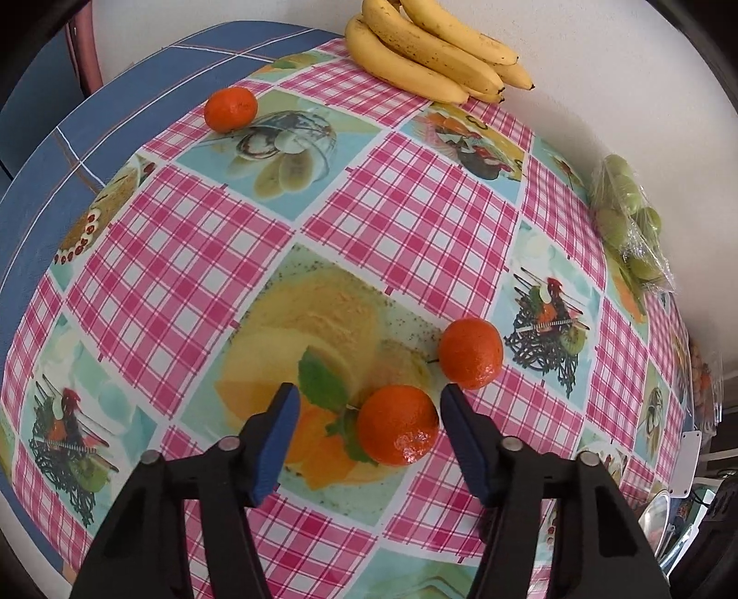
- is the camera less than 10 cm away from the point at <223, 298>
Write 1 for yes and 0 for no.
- 0
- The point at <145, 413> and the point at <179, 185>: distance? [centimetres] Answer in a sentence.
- The point at <179, 185> lies at a distance from the point at <145, 413> of about 14.3 cm.
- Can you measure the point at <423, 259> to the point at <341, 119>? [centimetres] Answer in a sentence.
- The real-world distance between the point at <423, 259> and the point at <341, 119> is approximately 13.7 cm.
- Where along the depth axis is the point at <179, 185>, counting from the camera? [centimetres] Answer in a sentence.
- From the lens, the point at <179, 185> is about 14.4 cm away.
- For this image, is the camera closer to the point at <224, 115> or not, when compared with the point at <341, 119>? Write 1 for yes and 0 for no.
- 1
